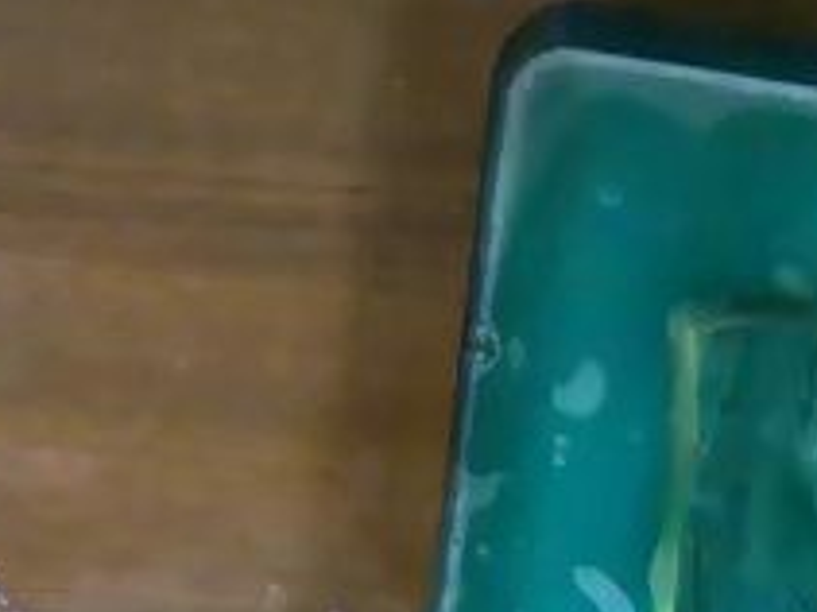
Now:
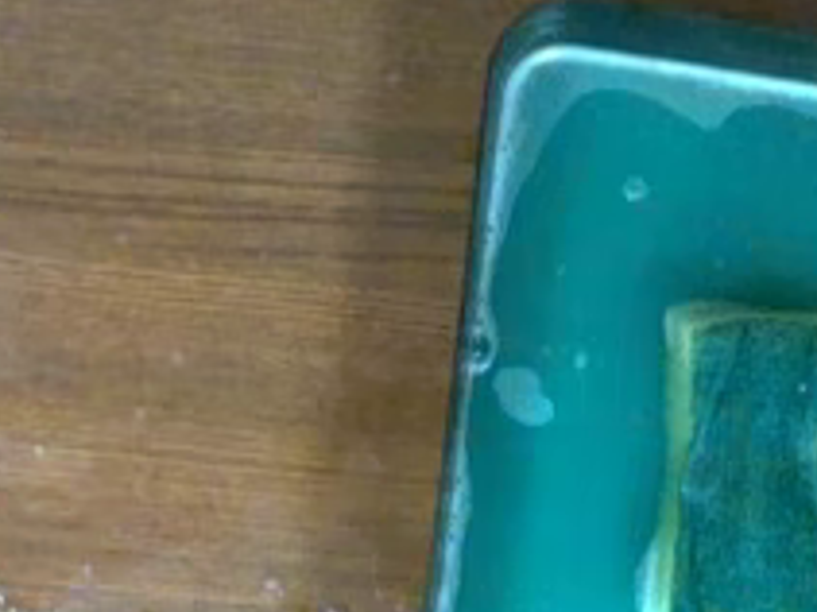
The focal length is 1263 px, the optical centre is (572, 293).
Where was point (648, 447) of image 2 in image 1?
[653, 451]
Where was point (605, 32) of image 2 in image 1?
[609, 38]
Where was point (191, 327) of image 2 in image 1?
[196, 331]
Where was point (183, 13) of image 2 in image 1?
[189, 17]
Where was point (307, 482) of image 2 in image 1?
[312, 486]
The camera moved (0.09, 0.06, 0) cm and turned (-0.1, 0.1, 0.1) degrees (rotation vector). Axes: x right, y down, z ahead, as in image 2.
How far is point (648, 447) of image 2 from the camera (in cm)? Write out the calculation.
In image 1: (653, 451)
Lens distortion: small
Without the rotation = (653, 451) rotated by (0.1, -0.1, -0.1) degrees = (651, 449)
Disparity in x = 651 − 648 = 3 px, too small to triangulate
Depth ≈ 38.0 cm
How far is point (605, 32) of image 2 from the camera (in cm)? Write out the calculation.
In image 1: (609, 38)
Lens distortion: small
Without the rotation = (609, 38) rotated by (0.1, -0.1, -0.1) degrees = (606, 36)
Disparity in y = 36 − 32 = 4 px, too small to triangulate
Depth ≈ 37.4 cm
